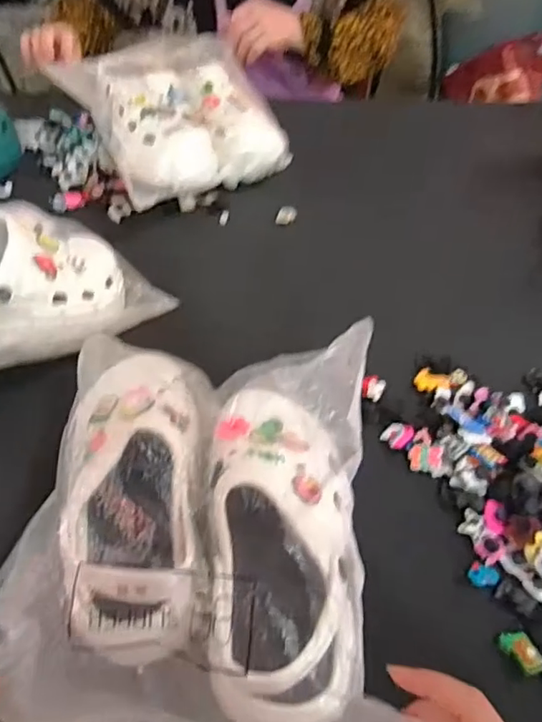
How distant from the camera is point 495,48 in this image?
1311 mm

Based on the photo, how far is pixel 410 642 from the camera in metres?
0.41

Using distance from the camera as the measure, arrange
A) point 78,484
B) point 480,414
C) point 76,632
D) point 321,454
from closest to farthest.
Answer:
1. point 76,632
2. point 78,484
3. point 321,454
4. point 480,414

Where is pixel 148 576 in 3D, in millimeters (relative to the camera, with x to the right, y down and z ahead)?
(-73, 128, 319)

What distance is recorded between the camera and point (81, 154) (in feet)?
2.80

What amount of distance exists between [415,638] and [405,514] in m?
0.10

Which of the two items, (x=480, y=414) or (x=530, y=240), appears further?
(x=530, y=240)

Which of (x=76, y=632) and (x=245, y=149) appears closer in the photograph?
(x=76, y=632)

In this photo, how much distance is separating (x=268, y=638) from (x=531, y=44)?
1452 mm

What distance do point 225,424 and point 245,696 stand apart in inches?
7.20

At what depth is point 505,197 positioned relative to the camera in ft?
2.60

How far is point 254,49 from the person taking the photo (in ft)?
3.07

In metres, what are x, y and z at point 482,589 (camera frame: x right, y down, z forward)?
(0.160, 0.174, 0.418)

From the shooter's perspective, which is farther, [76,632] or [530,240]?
[530,240]

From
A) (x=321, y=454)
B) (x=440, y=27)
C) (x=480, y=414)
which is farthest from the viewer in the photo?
(x=440, y=27)

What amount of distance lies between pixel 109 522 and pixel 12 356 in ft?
0.78

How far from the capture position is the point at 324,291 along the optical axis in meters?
0.72

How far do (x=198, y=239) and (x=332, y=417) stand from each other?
0.40 m

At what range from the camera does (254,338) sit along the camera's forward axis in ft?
2.06

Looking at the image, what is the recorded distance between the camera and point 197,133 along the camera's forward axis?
745 mm

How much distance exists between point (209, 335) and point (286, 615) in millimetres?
366

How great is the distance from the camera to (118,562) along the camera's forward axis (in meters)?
0.33

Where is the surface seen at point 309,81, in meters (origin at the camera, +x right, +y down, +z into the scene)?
(0.073, -0.540, 1.120)
